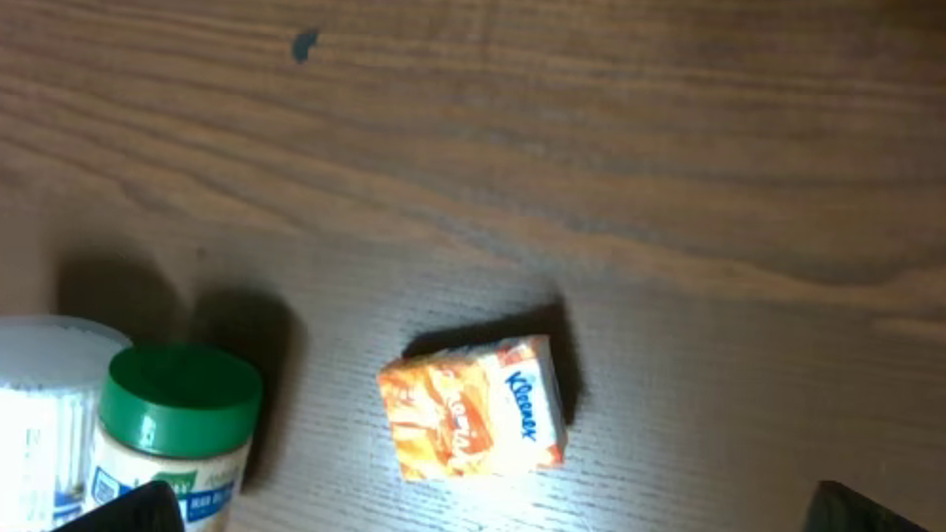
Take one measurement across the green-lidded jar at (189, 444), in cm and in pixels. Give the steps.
True size ~ 6.0 cm
Edges: (102, 420), (243, 459)
Size in pixels = sqrt((243 - 102)**2 + (459 - 420)**2) = 146 px
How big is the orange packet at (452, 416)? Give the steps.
True size ~ 7.3 cm
Edges: (392, 428), (557, 398)
Size in pixels = sqrt((557 - 392)**2 + (428 - 398)**2) = 168 px
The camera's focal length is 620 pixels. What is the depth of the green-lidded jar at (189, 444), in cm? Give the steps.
Distance = focal length * true size / size in pixels = 620 * 6.0 / 146 = 25.5 cm
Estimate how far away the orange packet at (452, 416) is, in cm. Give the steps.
Distance = focal length * true size / size in pixels = 620 * 7.3 / 168 = 26.9 cm
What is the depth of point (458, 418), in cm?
25.6
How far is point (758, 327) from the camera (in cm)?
24.9
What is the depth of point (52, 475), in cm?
28.0
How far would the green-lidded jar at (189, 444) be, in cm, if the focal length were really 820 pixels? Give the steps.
Distance = focal length * true size / size in pixels = 820 * 6.0 / 146 = 33.7 cm
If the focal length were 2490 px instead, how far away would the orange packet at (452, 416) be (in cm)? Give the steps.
Distance = focal length * true size / size in pixels = 2490 * 7.3 / 168 = 108.2 cm
